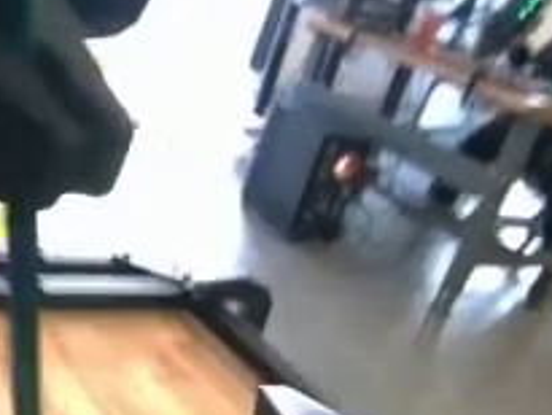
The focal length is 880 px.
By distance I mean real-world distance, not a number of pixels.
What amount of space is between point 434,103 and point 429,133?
340mm

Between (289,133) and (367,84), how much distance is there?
727mm

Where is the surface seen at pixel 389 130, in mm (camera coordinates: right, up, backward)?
(418, 294, -3693)

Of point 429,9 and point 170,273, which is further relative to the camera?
point 429,9

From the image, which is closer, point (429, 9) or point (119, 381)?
point (119, 381)

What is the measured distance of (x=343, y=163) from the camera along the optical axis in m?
3.67

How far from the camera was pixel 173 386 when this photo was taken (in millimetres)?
632

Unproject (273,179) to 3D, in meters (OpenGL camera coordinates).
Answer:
(-0.026, 0.113, -3.753)

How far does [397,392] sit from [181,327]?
6.901 feet

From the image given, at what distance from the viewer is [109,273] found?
737mm

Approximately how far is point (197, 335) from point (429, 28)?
3520 mm

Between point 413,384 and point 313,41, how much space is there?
1924 millimetres

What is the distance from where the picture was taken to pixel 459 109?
12.948ft

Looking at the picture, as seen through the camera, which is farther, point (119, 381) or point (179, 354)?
point (179, 354)

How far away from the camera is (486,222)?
3466 mm

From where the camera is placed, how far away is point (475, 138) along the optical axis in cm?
375.6

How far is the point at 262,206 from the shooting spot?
380.6 cm

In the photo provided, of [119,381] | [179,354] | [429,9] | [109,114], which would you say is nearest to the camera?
[109,114]

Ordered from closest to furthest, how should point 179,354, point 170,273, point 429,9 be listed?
point 179,354 → point 170,273 → point 429,9

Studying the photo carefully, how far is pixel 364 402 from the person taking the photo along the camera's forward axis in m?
2.58

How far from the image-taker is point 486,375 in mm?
3082

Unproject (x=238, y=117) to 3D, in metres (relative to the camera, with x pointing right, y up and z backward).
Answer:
(-0.210, 0.459, -4.643)

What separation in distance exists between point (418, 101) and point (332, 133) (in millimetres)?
743
